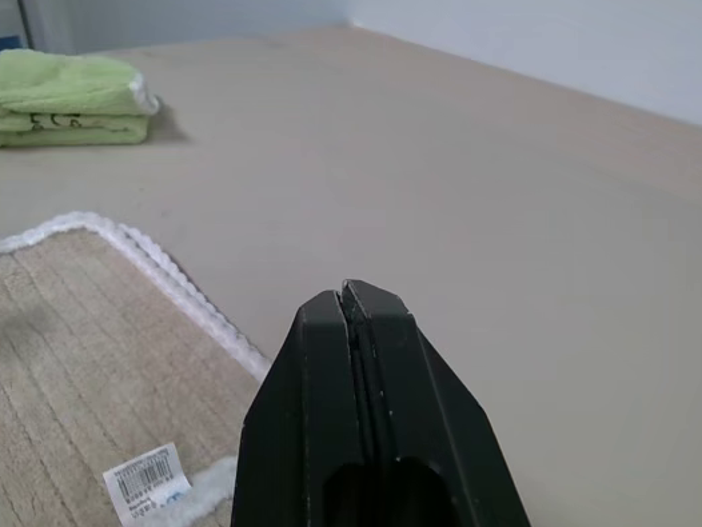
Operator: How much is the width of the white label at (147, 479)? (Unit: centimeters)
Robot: Looks like 2.6 centimeters.
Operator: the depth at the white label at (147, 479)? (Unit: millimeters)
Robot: Depth: 183 millimeters.
